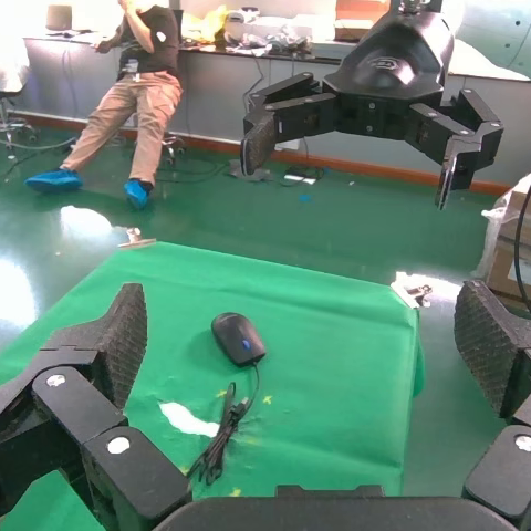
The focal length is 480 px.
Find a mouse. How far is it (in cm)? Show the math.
Pixel: (240, 342)
Endpoints: (222, 314), (255, 363)
Size in the image = √((255 − 222)² + (363 − 314)²) = 59 px
Real size ≈ 9.2 cm
Distance = focal length × real size ÷ size in the image = 480 × 9.2 ÷ 59 = 74.8 cm
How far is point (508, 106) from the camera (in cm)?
266.8
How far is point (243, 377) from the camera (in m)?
0.677
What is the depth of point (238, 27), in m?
3.008
